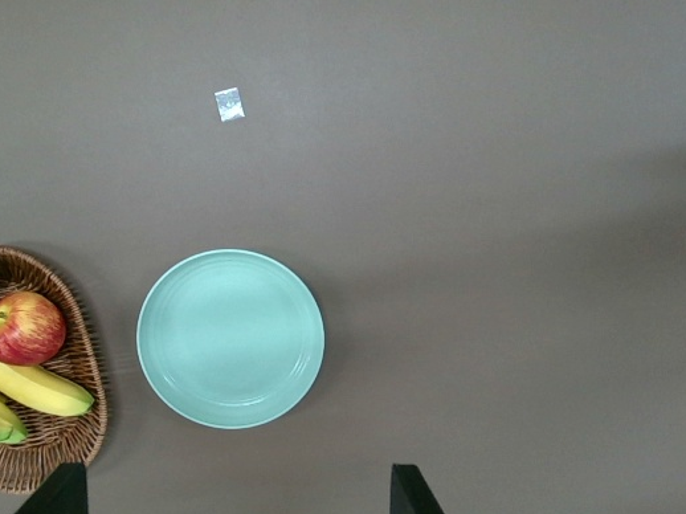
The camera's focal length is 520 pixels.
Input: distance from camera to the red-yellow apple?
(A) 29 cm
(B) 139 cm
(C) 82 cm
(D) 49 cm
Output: D
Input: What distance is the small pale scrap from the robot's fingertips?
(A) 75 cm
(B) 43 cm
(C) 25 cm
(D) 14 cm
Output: B
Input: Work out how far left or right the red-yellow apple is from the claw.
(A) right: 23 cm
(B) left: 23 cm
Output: B
